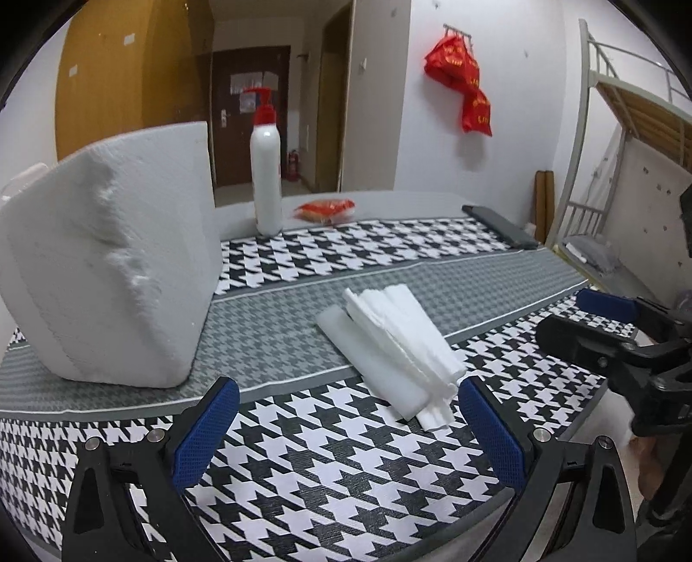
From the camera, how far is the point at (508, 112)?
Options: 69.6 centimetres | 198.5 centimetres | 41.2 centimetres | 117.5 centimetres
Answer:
117.5 centimetres
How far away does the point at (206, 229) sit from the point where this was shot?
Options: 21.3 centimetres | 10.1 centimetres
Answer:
21.3 centimetres
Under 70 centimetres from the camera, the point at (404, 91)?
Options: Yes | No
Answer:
No
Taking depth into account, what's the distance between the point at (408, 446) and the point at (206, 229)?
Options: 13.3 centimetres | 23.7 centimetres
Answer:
23.7 centimetres
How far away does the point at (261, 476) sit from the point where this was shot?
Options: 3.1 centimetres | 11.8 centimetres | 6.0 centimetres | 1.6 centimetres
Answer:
11.8 centimetres
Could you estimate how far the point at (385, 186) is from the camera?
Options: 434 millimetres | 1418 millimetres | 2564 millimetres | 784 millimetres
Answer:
1418 millimetres
